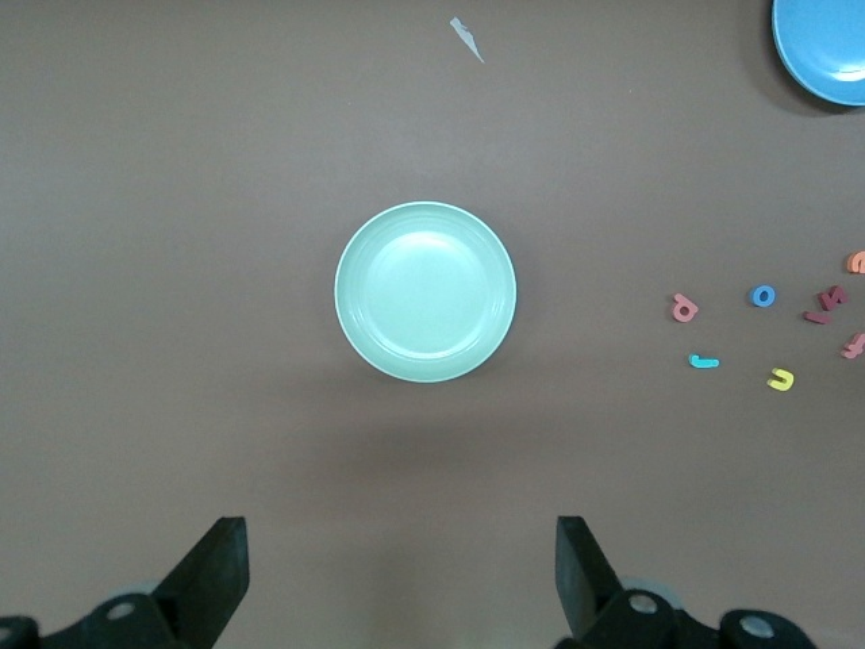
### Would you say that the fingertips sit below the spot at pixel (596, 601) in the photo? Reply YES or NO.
NO

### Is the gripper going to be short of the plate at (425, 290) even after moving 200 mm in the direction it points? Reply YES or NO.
YES

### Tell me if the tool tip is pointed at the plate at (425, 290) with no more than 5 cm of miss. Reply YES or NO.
NO

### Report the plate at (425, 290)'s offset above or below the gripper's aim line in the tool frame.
up by 70 mm

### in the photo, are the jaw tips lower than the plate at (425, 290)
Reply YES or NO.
YES

